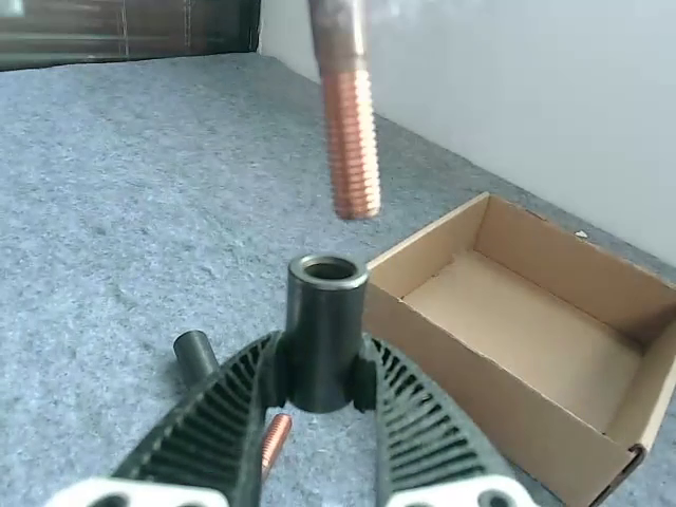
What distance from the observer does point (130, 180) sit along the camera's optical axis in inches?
15.41

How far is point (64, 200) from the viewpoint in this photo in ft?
1.166

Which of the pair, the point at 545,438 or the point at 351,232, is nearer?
the point at 545,438

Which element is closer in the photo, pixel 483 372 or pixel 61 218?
pixel 483 372

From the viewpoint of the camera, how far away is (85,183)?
0.377m

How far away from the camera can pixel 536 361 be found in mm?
294

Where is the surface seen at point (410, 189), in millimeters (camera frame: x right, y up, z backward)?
(58, 61, -453)

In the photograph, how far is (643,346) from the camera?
0.319 m

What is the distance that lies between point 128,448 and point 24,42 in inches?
20.32

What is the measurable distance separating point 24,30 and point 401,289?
0.516 m

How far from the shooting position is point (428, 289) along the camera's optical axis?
333 millimetres

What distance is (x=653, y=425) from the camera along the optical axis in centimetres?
20.2

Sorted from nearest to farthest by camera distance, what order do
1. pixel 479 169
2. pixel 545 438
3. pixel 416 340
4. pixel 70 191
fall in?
pixel 545 438 → pixel 416 340 → pixel 70 191 → pixel 479 169

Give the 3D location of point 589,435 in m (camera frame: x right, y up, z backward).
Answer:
(0.100, -0.076, -0.200)

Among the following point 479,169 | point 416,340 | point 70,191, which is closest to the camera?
point 416,340

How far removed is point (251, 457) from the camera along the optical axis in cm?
8.5

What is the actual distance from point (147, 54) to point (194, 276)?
1.444ft

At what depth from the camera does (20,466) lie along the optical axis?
7.87 inches

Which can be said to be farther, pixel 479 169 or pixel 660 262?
pixel 479 169

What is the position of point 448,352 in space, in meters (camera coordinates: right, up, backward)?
(0.049, -0.048, -0.235)

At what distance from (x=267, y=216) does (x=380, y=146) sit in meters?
0.194

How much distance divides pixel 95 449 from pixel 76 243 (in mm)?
158

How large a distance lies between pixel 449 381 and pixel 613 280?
0.153m
